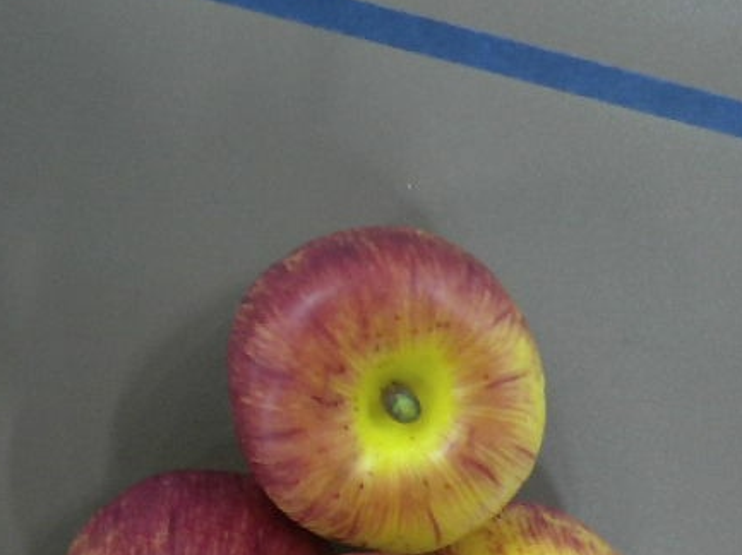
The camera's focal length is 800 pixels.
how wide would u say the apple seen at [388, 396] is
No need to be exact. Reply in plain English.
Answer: About 60 mm, judging by the image.
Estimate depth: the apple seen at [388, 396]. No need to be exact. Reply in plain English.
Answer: Maybe 152 mm.
